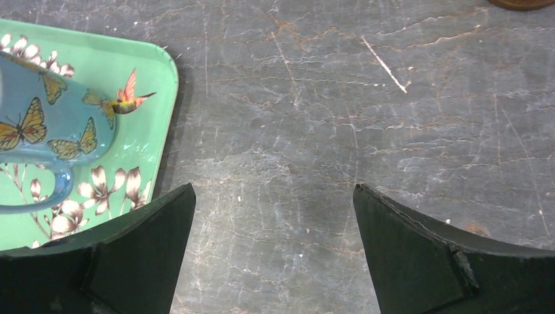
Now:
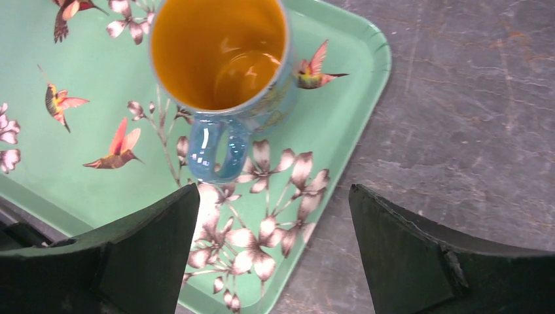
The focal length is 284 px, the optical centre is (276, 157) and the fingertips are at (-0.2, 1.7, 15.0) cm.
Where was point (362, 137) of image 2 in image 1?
[177, 143]
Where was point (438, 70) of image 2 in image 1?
[228, 70]
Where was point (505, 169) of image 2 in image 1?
[301, 141]
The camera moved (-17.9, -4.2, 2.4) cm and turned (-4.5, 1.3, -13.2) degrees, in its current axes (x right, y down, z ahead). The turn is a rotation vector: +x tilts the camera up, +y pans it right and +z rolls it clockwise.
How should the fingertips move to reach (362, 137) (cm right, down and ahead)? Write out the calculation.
In image 1: (177, 143)
Lens distortion: small
Corrected for the turn = (177, 143) rotated by (4.5, -1.3, 13.2) degrees = (177, 97)
Disparity in x = 177 - 362 = -185 px
Pixels from centre = 177 - 276 = -99 px
Depth = (focal length · move right - pixels from centre · move ahead) / disparity = (284 · (-17.9) - (-99) · 2.4) / (-185) = (-5083.6 - (-237.6)) / (-185) = -4846 / (-185) = 26.2 cm
Right of the camera = (x - centre x) · depth / focal length = (362 - 276) · 26.2 / 284 = 7.9 cm
Down from the camera = (y - centre y) · depth / focal length = (137 - 157) · 26.2 / 284 = -1.8 cm
From the fingertips = (right, down, depth) - fingertips = (7.9, -1.8, 26.2) - (-0.2, 1.7, 15.0) = (8.1, -3.5, 11.2) cm
Is that point where the fingertips would close? no
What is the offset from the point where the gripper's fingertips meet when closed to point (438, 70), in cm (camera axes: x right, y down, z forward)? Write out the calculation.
In image 1: (228, 70)
Lens distortion: small
Corrected for the turn = (228, 70) rotated by (4.5, -1.3, 13.2) degrees = (244, 35)
Disparity in x = 244 - 438 = -194 px
Pixels from centre = 244 - 276 = -32 px
Depth = (focal length · move right - pixels from centre · move ahead) / disparity = (284 · (-17.9) - (-32) · 2.4) / (-194) = (-5083.6 - (-76.8)) / (-194) = -5006.8 / (-194) = 25.8 cm
Right of the camera ≈ 14.9 cm
Down from the camera ≈ -8.1 cm
From the fingertips = (right, down, depth) - fingertips = (14.9, -8.1, 25.8) - (-0.2, 1.7, 15.0) = (15.1, -9.8, 10.8) cm
Is that point where the fingertips would close? no
